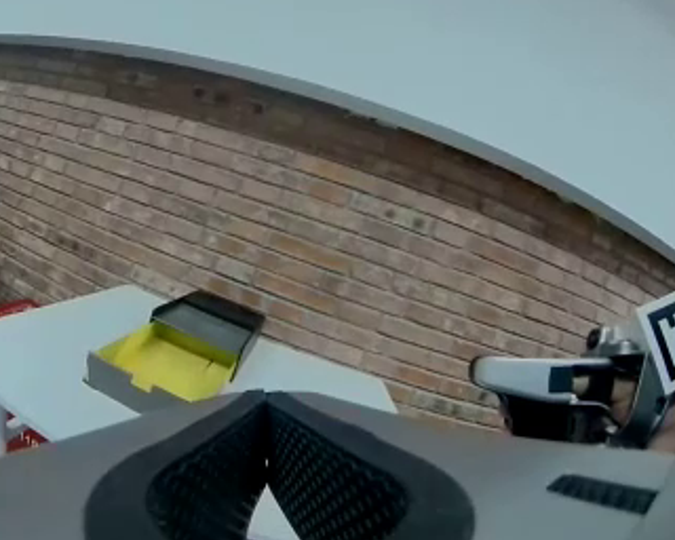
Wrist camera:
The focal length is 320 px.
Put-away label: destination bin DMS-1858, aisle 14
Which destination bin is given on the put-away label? Bin DMS-1858
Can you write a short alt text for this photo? An open dark box with a yellow interior sits on a white surface in front of a brick wall, seen past a gripper's dark jaws.
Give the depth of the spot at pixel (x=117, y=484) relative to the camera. About 4.6 cm
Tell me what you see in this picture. Past the dark, textured fingers of your gripper there is an open box with a yellow inside on a white surface, with a brick wall behind it and a metal and black device with a black-and-white marker at the right.
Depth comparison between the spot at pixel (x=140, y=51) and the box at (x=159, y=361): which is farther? The spot at pixel (x=140, y=51)
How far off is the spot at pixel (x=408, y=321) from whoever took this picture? About 91.0 cm
